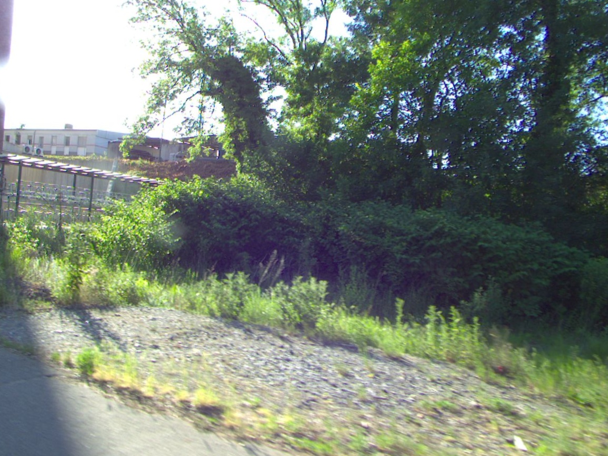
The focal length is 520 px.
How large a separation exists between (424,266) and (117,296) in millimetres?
9894

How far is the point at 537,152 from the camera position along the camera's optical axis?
2236 cm

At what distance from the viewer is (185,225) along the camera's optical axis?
20991mm

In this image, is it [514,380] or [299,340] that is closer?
[514,380]

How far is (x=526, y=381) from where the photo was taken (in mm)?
7485

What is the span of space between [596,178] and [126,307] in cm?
2070

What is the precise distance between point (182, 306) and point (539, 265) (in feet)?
36.8

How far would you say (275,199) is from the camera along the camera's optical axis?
24.1m

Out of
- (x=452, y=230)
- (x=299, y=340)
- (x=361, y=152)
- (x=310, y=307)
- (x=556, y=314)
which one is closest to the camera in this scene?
(x=299, y=340)

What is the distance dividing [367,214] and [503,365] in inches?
427

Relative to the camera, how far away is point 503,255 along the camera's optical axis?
15.6 metres

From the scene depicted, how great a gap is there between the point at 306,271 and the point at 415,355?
28.7ft

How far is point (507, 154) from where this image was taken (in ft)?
72.4

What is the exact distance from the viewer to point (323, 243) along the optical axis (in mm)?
20245

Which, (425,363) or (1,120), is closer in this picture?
(425,363)

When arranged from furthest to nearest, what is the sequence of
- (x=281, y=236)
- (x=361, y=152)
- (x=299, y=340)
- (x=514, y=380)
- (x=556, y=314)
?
(x=361, y=152)
(x=281, y=236)
(x=556, y=314)
(x=299, y=340)
(x=514, y=380)

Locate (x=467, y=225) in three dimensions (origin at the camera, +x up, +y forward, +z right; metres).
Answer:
(0.07, 17.23, 5.03)

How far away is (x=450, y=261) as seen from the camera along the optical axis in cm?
1665

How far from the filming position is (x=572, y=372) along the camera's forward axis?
8.66 meters

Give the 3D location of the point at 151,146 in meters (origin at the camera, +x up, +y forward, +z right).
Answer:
(9.20, 59.67, -17.95)

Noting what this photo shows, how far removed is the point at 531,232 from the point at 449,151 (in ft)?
15.4

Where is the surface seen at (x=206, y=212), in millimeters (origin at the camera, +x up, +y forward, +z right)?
(581, 20649, -3952)

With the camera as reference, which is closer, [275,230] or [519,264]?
[519,264]
